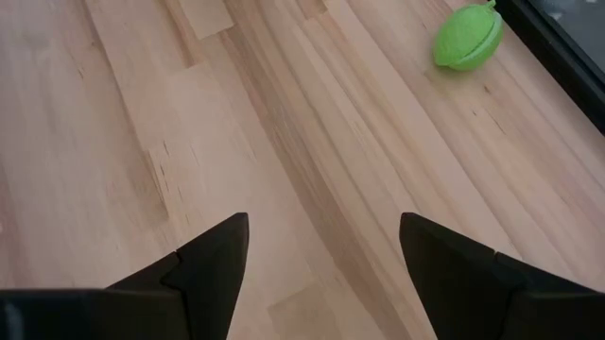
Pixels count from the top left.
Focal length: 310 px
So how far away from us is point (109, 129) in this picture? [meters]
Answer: Approximately 0.295 m
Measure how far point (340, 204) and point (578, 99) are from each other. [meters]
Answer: Approximately 0.247 m
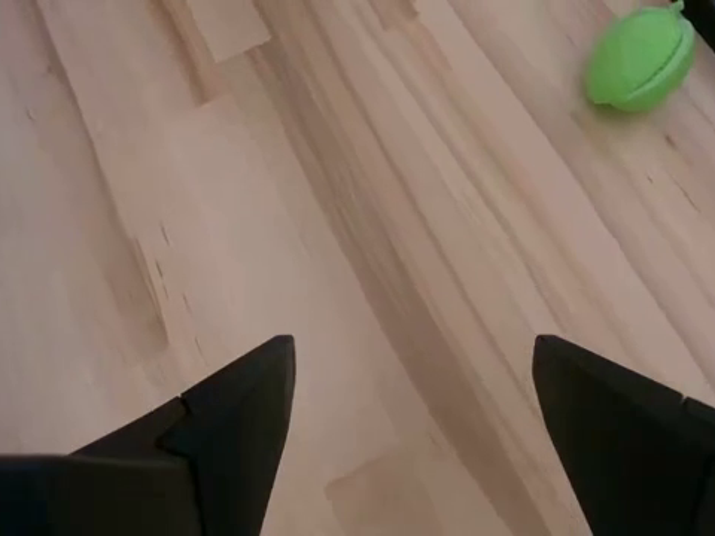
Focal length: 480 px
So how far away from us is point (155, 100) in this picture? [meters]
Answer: Approximately 0.321 m
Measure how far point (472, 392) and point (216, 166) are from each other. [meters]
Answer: Approximately 0.203 m
